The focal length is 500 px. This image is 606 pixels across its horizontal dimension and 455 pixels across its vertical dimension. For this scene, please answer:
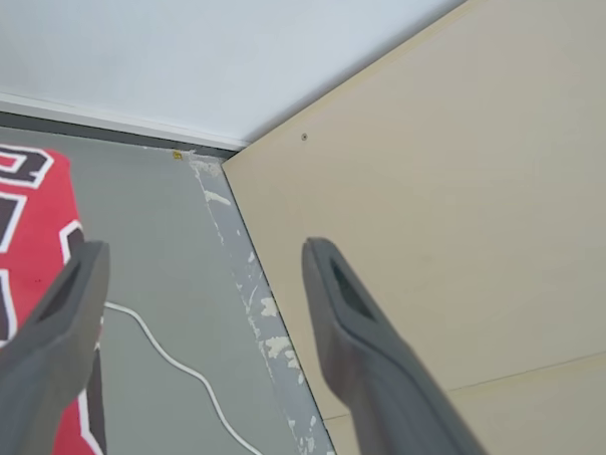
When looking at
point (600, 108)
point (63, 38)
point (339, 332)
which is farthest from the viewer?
point (600, 108)

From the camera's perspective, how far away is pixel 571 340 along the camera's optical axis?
2.552 ft

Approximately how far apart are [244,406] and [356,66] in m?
0.668

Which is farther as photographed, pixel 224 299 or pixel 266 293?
pixel 266 293

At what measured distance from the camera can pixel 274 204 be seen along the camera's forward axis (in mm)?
1070

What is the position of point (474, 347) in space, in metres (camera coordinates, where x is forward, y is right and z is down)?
(0.847, 0.271, 0.193)

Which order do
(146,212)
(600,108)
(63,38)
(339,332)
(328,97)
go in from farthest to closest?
(328,97)
(146,212)
(600,108)
(63,38)
(339,332)

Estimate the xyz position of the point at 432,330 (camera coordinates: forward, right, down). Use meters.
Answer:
(0.883, 0.216, 0.176)

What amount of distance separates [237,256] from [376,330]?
38.10 inches

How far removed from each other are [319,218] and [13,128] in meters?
0.578

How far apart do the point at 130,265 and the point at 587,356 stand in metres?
0.698

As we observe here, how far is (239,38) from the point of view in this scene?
743 millimetres

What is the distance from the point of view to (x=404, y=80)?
903mm

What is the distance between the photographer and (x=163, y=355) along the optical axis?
753 mm

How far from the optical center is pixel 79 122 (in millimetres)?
770

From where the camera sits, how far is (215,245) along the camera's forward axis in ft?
3.262

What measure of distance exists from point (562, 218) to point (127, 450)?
0.699 meters

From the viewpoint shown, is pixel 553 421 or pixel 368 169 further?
pixel 368 169

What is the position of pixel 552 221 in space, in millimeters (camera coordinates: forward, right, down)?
(789, 359, -9)

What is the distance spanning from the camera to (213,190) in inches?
42.48

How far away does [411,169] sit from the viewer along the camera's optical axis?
0.901 metres

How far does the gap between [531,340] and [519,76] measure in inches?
15.73
